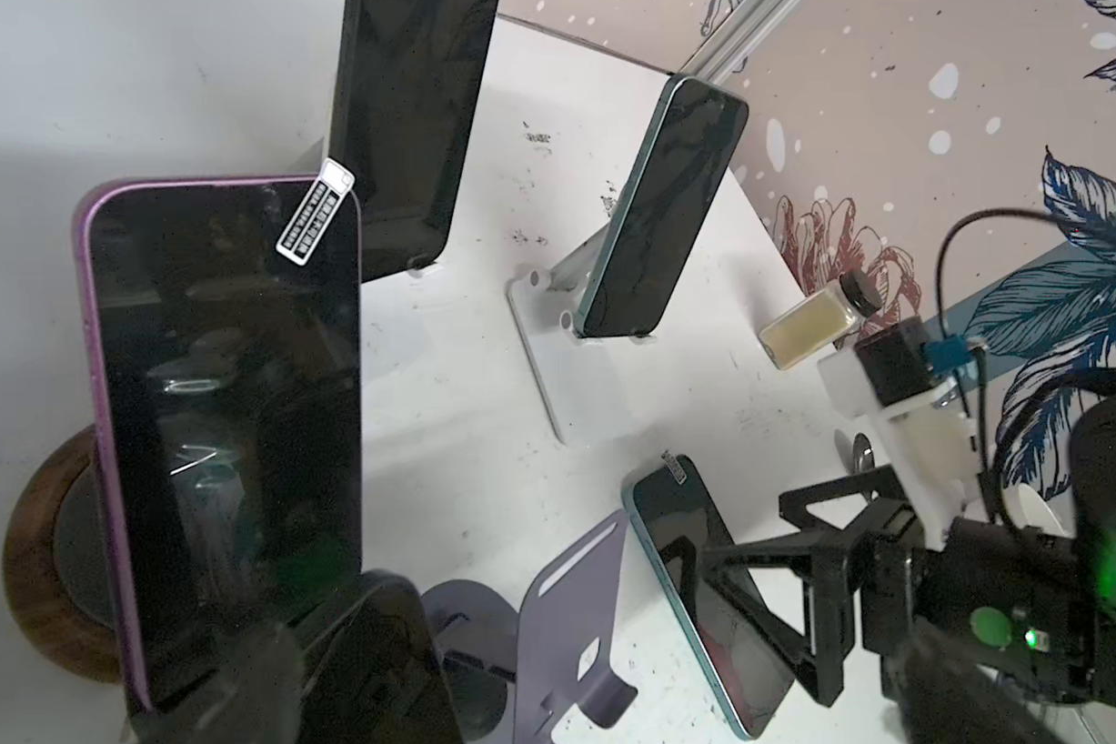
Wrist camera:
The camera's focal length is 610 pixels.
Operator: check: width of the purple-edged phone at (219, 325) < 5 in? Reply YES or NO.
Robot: YES.
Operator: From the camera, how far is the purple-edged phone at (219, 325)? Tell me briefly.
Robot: Looks like 6.5 in.
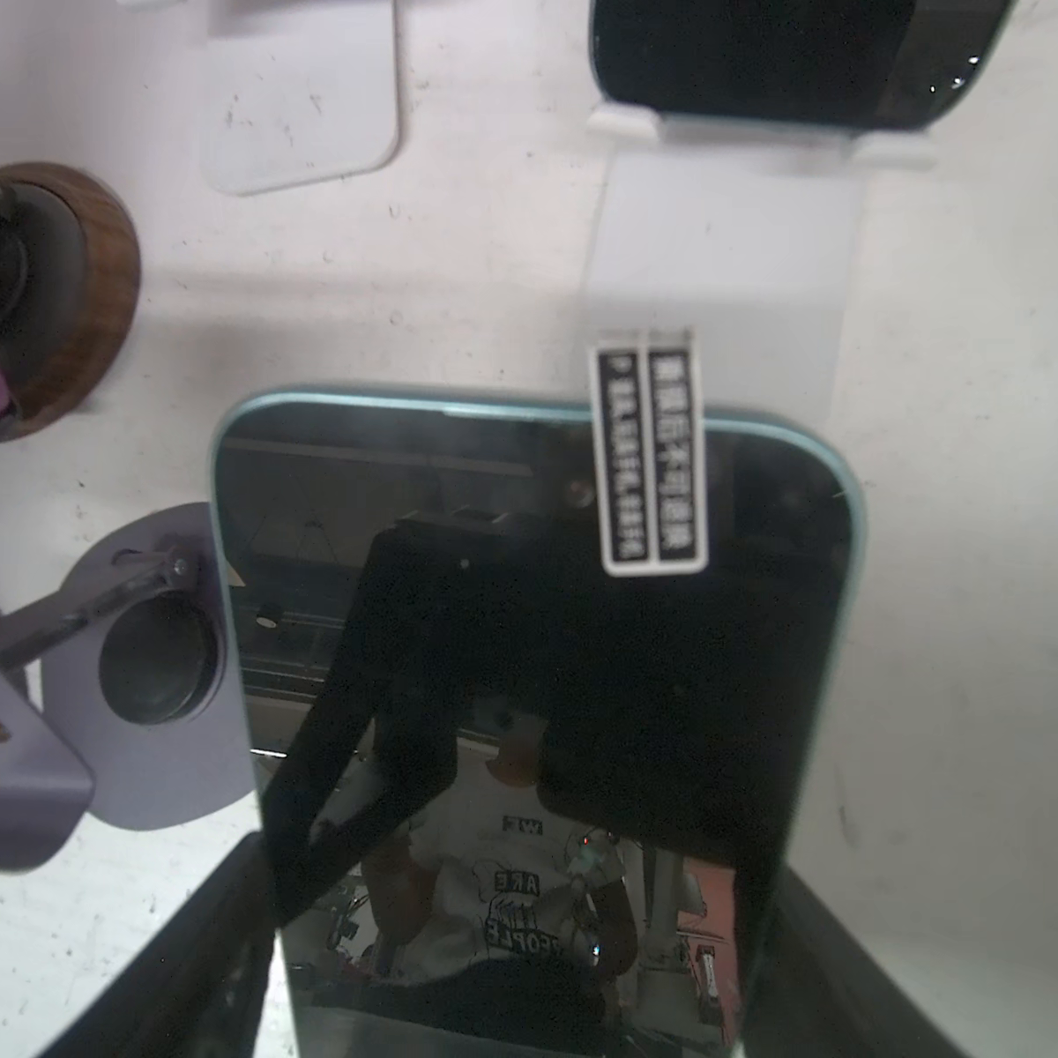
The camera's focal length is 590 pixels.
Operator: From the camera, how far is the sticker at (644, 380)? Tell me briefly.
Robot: Looks like 2.3 in.
